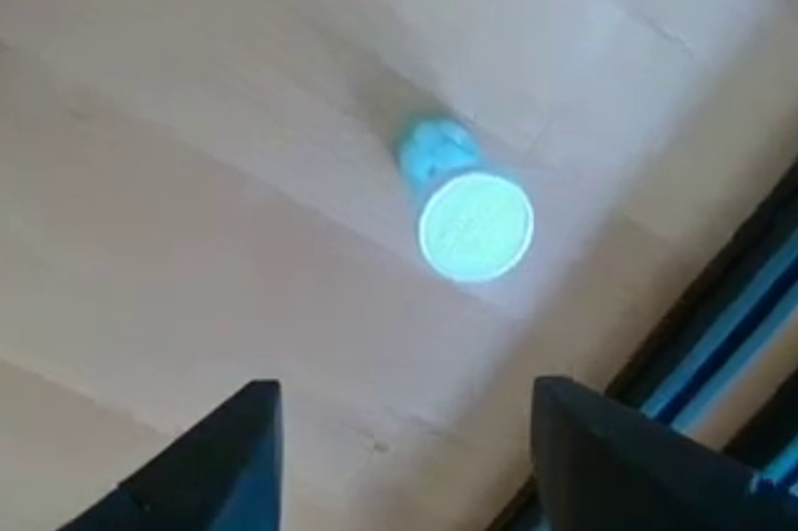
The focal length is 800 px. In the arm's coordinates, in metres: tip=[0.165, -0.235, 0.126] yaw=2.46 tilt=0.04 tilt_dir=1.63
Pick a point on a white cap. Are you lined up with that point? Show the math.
White cap: pixel (475, 223)
Going straight down, the gripper lands at: (353, 167)
Error right in the image ≈ 0.024 m
Error up in the image ≈ 0.003 m
Image right, in the arm's axes = (cos(yaw), sin(yaw)) = (cos(2.46), sin(2.46)) = (-0.777, 0.630)
Image up, in the arm's axes = (-sin(yaw), cos(yaw)) = (-0.630, -0.777)
Move = error right × image right + error up × image up = 0.024 × (-0.777, 0.630) + 0.003 × (-0.630, -0.777) = (-0.021, 0.013) m
New position = tip + move = (0.165, -0.235) + (-0.021, 0.013) = (0.144, -0.222) m
Length of the move = √((-0.021)² + 0.013²) = 0.025 m
Lined up (within 0.02 m)? 0.025 ≥ 0.02, so no
